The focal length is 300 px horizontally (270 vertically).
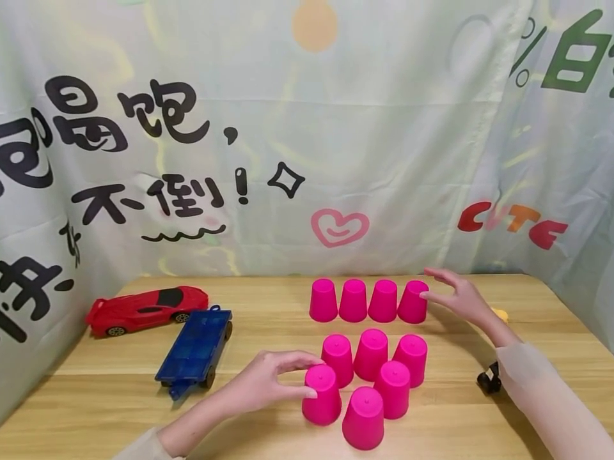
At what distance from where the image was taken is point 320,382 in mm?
407

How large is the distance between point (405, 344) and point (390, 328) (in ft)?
0.440

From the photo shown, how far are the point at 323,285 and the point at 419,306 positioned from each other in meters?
0.201

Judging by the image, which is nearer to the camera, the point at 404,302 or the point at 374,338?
the point at 374,338

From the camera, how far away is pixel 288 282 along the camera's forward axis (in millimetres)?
723

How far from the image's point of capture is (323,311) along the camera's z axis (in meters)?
0.606

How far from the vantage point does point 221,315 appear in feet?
1.962

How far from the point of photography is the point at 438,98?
1.559ft

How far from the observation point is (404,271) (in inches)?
28.85

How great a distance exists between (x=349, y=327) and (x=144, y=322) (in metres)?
0.397

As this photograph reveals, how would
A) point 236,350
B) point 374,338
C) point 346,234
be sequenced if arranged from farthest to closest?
point 346,234, point 236,350, point 374,338

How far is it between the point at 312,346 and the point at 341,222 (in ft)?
0.902

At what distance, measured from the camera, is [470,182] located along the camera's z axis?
569 millimetres

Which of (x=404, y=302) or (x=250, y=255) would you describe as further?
(x=250, y=255)

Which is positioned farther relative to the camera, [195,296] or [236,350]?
[195,296]

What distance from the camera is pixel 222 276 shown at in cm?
75.4

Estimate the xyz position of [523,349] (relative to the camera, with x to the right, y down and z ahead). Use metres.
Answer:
(0.314, 0.193, 0.406)

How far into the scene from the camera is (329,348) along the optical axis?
462mm

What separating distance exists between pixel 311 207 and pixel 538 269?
21.98 inches

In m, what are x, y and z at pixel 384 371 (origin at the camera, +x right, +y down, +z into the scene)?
(0.111, 0.224, 0.420)

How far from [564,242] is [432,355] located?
39.2 cm

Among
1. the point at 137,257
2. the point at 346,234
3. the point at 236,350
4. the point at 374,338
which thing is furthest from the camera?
the point at 137,257

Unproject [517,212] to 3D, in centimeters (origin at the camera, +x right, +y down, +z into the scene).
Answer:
(46.9, -4.3, 62.6)
